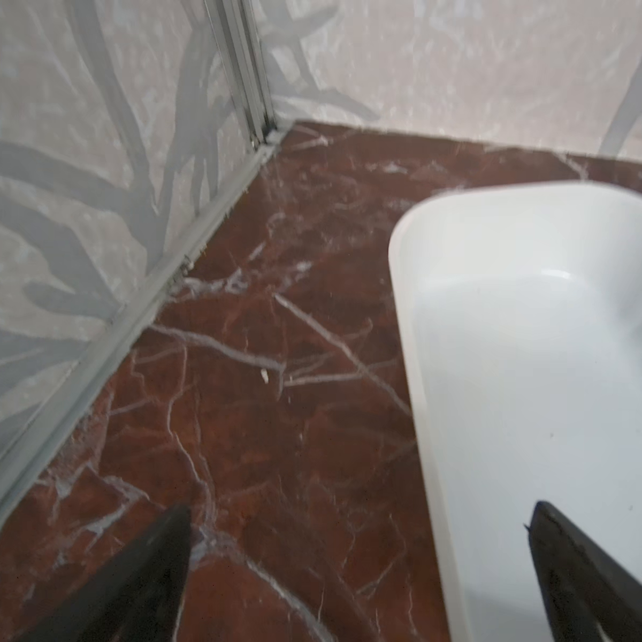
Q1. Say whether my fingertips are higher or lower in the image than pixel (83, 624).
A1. higher

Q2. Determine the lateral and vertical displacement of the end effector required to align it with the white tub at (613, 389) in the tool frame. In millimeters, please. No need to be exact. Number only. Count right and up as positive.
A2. [+150, -40]

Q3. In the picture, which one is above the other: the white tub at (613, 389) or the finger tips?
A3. the white tub at (613, 389)

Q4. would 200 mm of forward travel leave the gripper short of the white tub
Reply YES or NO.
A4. NO

